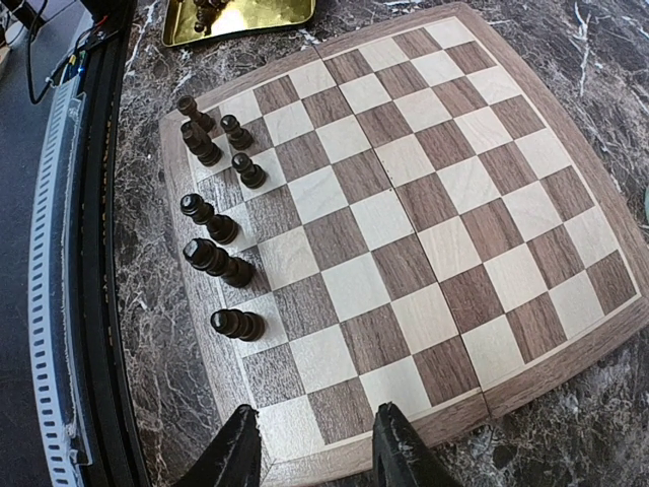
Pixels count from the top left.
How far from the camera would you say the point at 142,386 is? 21.9 cm
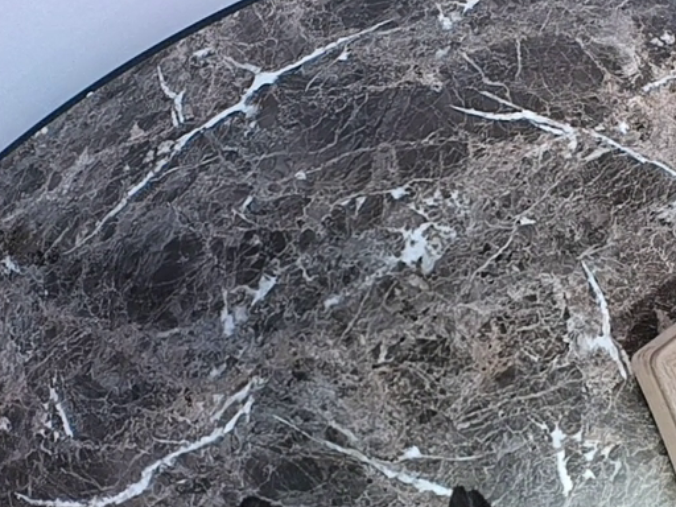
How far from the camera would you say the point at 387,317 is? 24.3 cm
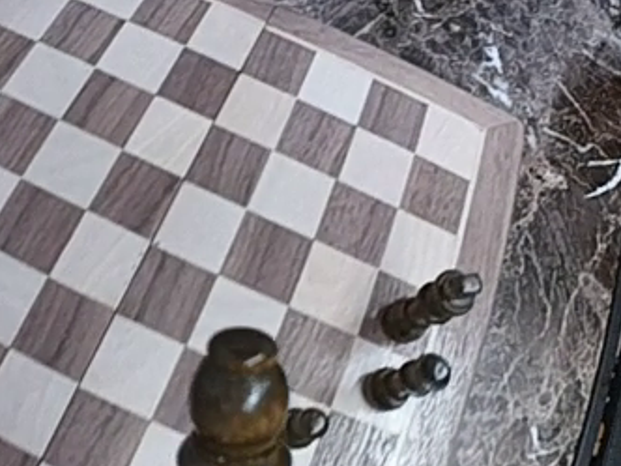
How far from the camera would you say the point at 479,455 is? 27.3 cm
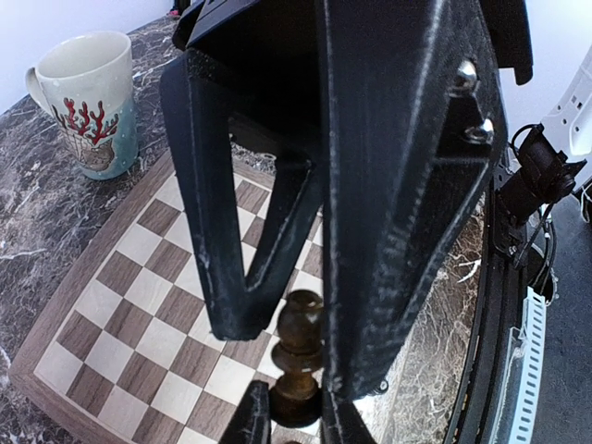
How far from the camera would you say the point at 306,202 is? 10.4 cm
